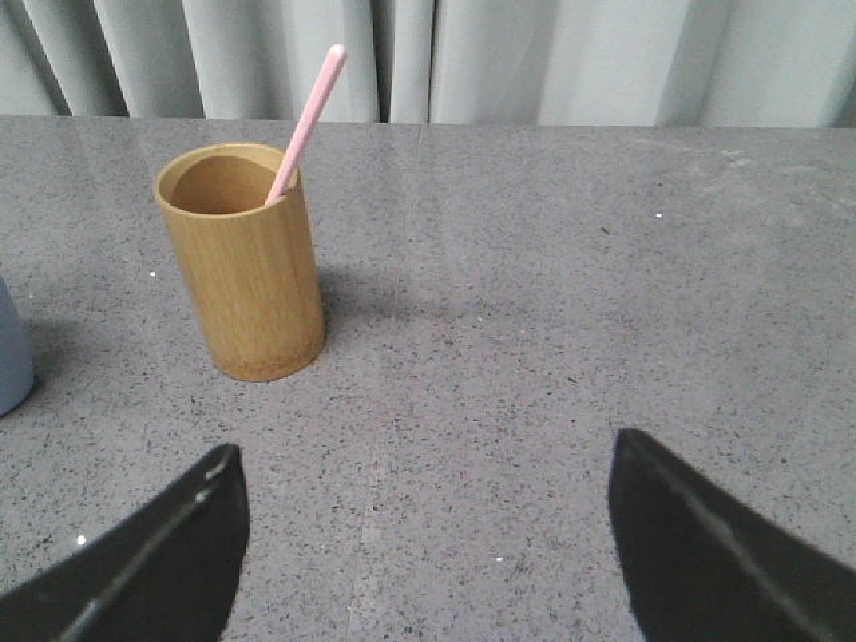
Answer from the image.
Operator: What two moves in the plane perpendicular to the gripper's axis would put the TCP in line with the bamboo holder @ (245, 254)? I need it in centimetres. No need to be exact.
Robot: 10 left and 3 down
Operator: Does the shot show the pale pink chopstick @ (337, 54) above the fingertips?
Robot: yes
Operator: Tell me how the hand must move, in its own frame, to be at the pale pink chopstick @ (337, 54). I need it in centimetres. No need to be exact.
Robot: 4 left, 7 up and 21 forward
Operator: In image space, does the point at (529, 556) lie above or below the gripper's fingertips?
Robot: below
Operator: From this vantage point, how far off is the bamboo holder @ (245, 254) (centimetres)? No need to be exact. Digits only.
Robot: 35
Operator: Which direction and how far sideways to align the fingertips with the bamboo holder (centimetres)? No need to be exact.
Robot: 10 left
